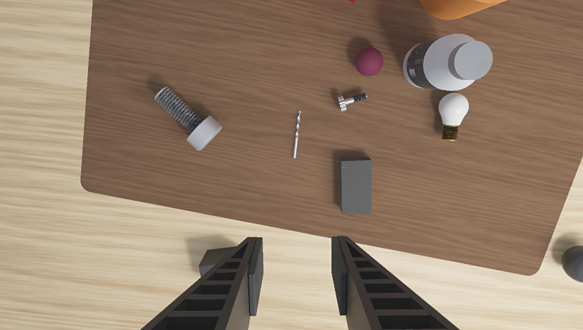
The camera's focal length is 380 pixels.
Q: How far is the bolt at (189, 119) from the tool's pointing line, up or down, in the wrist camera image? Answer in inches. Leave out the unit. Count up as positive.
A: 1.2
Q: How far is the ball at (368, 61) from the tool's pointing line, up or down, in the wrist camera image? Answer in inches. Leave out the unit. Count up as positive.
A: 3.5
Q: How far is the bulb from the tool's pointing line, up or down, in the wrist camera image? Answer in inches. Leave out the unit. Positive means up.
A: 1.4
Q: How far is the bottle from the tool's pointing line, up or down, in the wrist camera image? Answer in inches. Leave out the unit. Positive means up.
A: 3.3
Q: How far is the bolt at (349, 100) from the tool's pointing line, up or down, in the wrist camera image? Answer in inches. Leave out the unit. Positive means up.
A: 1.9
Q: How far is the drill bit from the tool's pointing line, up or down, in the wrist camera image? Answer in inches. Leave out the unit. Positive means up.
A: 0.3
